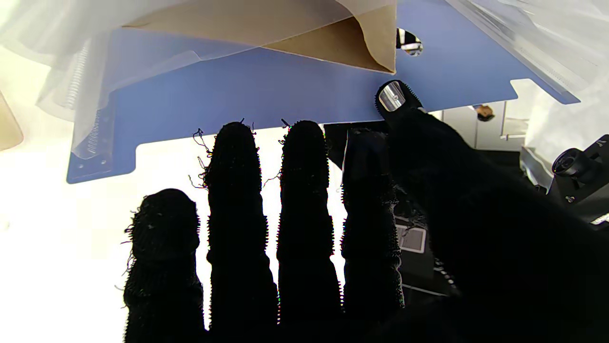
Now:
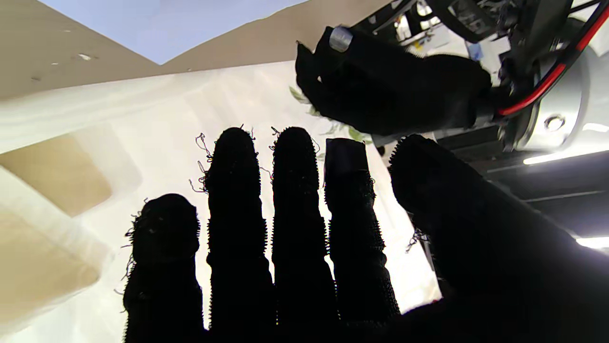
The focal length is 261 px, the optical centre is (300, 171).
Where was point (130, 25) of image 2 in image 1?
out of view
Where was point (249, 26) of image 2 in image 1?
out of view
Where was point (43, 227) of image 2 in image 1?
out of view
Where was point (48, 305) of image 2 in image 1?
out of view
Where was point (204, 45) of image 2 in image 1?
out of view
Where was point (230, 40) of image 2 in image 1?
out of view
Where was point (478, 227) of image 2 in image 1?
on the gripper
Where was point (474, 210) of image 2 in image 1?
on the gripper
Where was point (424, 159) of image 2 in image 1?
on the gripper
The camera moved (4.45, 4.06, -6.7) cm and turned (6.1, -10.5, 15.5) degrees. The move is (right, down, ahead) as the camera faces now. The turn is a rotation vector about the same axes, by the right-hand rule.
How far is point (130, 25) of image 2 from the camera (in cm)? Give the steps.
Same point in image 1: out of view, so can't triangulate
Depth ~ 28.4 cm
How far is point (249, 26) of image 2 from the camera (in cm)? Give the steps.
Same point in image 1: out of view, so can't triangulate
Depth ~ 40.9 cm
